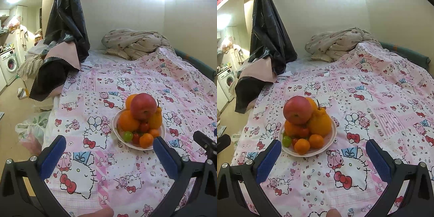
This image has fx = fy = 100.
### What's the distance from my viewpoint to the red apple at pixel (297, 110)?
Approximately 26.0 cm

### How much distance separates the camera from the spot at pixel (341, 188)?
Approximately 19.4 cm

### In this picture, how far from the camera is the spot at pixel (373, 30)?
Approximately 120.8 cm

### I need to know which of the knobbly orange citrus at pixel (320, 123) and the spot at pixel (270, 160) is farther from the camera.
The knobbly orange citrus at pixel (320, 123)

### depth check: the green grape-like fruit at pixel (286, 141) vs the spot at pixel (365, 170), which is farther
The green grape-like fruit at pixel (286, 141)

